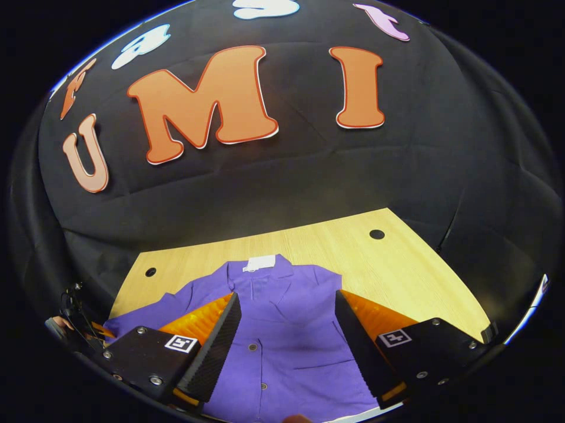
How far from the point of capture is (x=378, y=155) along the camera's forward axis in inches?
20.39

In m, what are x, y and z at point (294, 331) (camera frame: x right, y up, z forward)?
(0.026, -0.278, 0.316)

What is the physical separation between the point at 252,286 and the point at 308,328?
20.7 centimetres

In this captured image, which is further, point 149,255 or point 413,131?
point 149,255

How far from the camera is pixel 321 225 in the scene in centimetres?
69.1

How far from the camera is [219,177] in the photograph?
0.49 metres

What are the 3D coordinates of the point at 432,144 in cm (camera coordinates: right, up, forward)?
(54.8, 28.3, 48.8)

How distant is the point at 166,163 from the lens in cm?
41.8

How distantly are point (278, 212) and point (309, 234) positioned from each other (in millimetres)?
142

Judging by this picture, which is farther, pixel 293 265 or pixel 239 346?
pixel 293 265

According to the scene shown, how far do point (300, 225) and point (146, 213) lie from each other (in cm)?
55.1

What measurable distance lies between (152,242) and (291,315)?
605 millimetres

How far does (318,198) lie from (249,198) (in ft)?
0.73

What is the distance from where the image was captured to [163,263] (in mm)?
594

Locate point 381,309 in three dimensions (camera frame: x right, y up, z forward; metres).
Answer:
(0.067, -0.075, 0.099)

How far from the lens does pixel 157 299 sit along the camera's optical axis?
42.7 centimetres

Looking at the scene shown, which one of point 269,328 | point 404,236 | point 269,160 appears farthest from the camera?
point 404,236

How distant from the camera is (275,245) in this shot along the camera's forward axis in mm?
626

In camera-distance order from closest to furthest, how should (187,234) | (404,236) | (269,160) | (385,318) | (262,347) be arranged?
(385,318), (262,347), (269,160), (404,236), (187,234)

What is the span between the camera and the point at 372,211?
71.4 cm

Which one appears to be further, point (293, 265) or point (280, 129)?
point (293, 265)

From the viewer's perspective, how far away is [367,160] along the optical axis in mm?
526

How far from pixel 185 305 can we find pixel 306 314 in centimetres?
33.0
